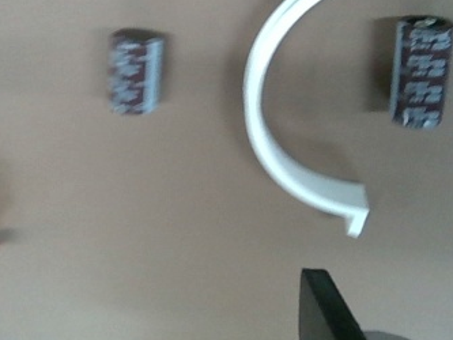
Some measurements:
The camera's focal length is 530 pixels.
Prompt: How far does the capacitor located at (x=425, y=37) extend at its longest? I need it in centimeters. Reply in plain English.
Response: I make the capacitor located at (x=425, y=37) about 6 centimetres.

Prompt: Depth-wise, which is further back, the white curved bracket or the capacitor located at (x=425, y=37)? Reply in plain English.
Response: It's the white curved bracket.

